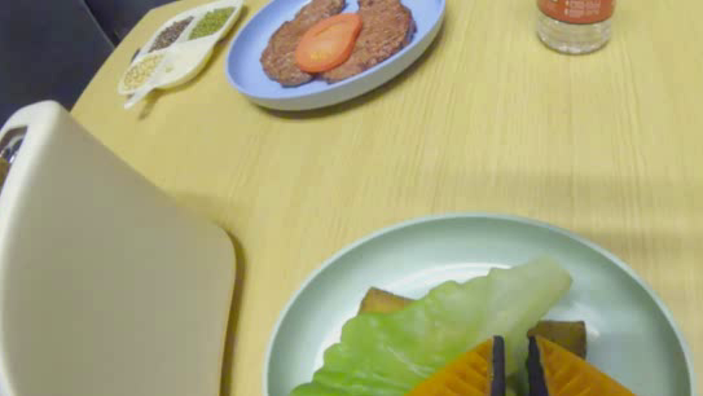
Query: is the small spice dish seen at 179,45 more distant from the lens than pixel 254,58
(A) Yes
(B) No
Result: A
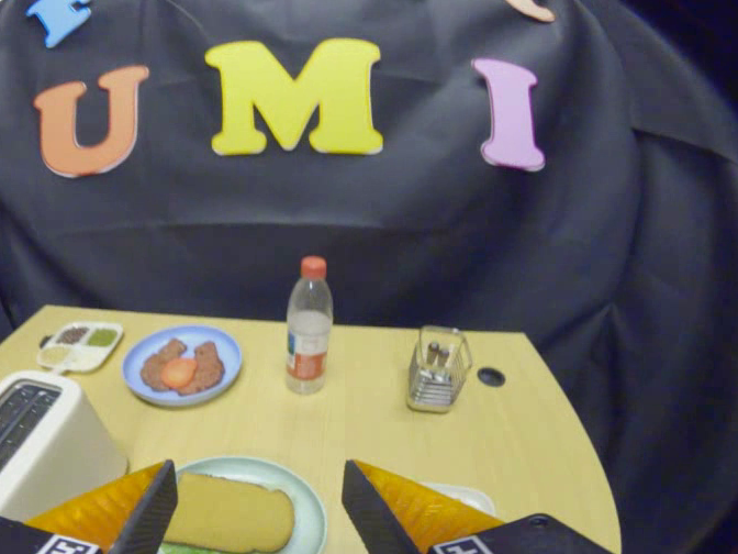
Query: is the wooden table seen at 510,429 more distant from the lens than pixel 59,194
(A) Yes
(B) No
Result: B
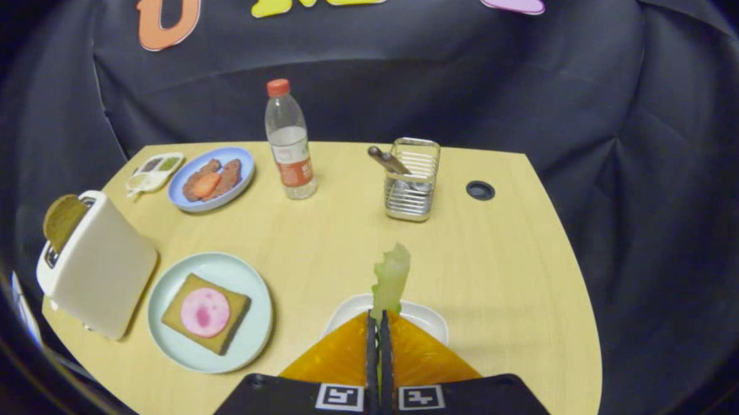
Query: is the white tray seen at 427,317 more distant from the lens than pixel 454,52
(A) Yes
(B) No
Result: B
